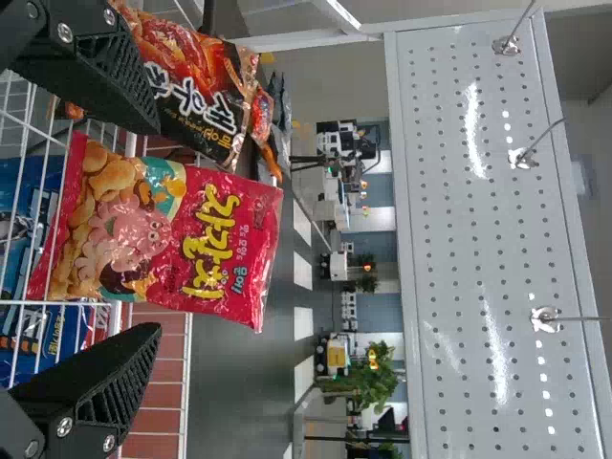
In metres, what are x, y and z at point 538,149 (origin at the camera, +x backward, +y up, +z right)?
(-0.416, 0.087, 0.254)

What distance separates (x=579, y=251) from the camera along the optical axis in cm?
38.9

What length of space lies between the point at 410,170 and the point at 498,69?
163mm

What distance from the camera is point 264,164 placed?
1.702 meters

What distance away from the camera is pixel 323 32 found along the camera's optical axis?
49.0cm

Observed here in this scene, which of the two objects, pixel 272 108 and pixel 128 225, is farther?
pixel 272 108

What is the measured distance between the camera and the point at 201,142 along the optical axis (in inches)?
17.31

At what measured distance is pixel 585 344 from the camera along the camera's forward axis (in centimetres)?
36.9

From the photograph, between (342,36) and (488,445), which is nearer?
(488,445)

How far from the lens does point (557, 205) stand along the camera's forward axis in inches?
15.82

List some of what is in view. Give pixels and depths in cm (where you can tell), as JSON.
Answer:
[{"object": "pale perforated panel", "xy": [489, 239], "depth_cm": 40.3}, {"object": "leafy green plant", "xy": [370, 378]}]

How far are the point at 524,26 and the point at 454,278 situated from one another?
31.9 centimetres

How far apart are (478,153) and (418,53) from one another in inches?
5.85

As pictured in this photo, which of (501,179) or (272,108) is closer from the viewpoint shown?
(501,179)

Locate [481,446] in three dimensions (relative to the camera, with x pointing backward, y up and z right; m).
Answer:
(-0.363, -0.213, 0.166)

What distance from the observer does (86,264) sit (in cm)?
36.4

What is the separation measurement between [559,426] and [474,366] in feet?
0.297

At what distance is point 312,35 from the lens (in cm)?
49.1
